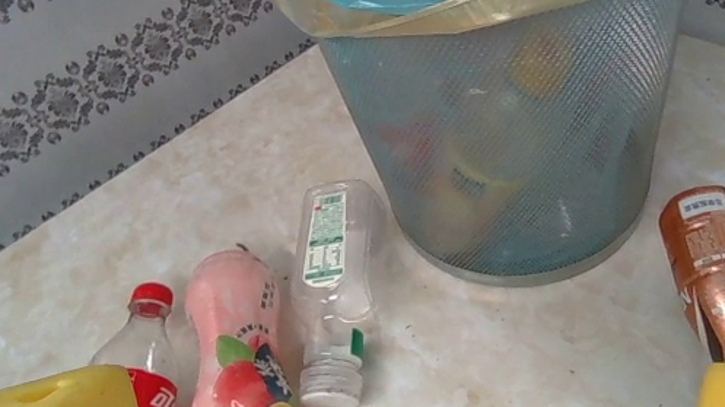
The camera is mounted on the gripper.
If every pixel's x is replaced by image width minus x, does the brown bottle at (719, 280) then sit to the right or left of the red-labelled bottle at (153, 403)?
Left.
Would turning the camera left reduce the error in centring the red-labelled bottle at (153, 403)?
Yes.
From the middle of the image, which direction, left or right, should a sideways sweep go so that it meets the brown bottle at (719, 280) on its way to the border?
Right.
